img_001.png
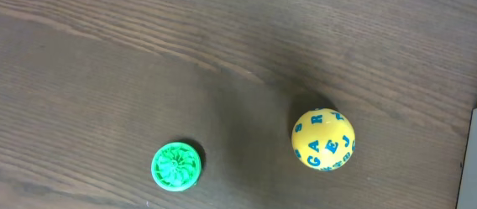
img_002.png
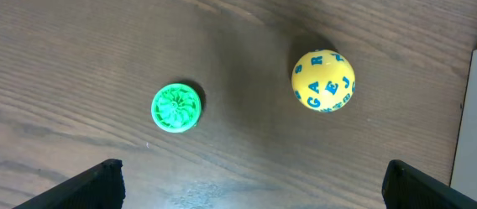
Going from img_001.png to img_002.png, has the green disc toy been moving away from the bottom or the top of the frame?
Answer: the bottom
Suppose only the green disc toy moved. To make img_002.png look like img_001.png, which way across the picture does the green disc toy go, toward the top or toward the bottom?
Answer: toward the bottom
